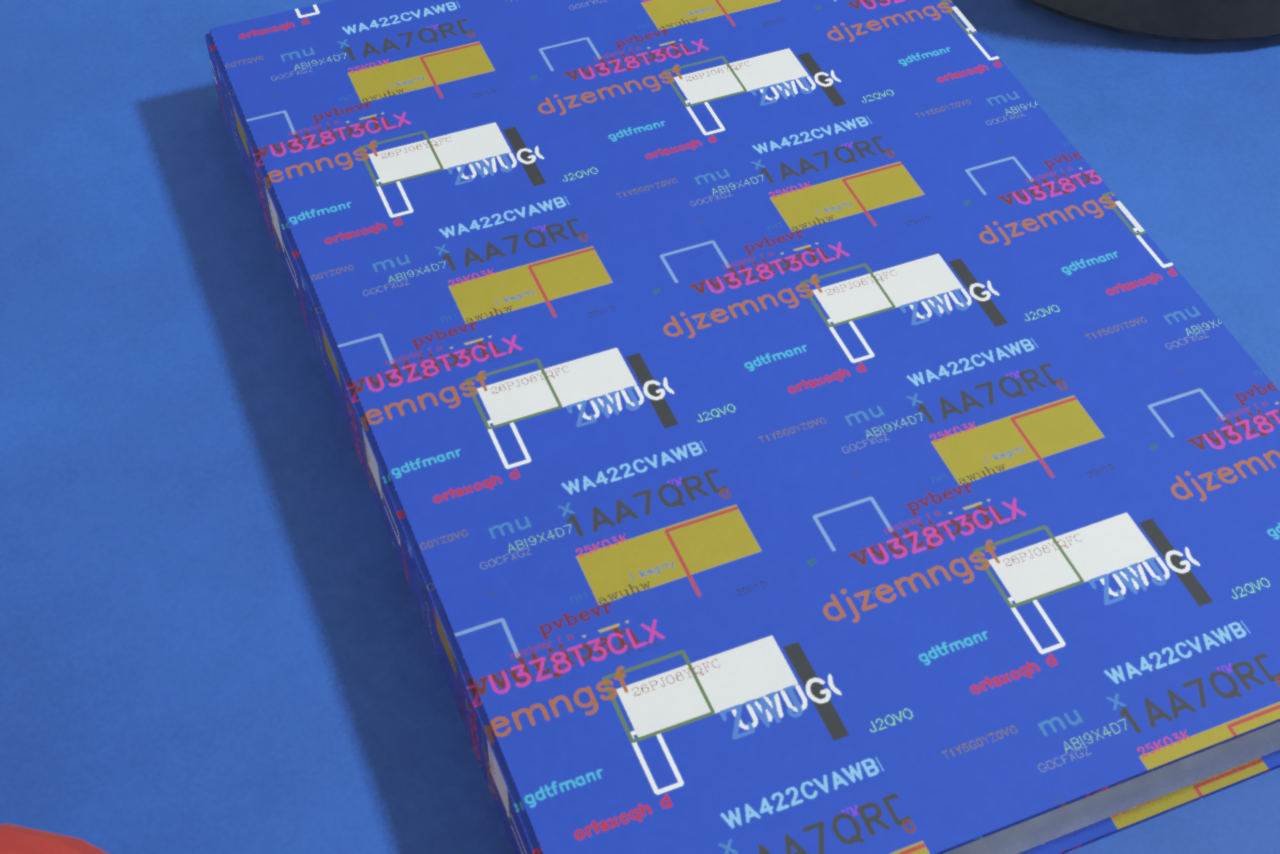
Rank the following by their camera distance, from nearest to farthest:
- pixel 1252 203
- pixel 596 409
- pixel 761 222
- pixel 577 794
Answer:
pixel 577 794 → pixel 596 409 → pixel 761 222 → pixel 1252 203

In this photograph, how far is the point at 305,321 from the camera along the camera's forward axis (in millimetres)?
293

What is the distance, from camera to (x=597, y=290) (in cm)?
27.5

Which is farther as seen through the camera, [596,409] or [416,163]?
[416,163]

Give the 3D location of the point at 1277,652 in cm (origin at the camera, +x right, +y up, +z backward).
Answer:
(8.6, -3.0, -23.5)

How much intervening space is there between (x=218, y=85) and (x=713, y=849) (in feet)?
0.581

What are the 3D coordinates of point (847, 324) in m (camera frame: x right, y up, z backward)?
(0.032, 0.016, -0.272)

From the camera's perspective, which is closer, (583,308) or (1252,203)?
(583,308)

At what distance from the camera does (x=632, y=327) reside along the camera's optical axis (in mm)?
270

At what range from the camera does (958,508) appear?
24.9 cm

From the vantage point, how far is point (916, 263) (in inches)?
11.04

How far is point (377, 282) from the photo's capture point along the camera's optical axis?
0.275m

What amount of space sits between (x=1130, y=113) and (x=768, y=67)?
2.90 inches

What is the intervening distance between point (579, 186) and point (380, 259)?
0.118ft

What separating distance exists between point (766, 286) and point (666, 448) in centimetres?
3.7

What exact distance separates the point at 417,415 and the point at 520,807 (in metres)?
0.066

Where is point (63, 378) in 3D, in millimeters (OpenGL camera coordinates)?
(-94, 8, -285)

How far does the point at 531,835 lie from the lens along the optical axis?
21.7 centimetres

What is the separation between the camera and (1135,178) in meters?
0.320

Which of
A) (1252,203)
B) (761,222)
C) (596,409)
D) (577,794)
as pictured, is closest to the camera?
(577,794)

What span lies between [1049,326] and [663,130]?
0.245 feet

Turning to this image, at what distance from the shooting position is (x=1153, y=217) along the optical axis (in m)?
0.314
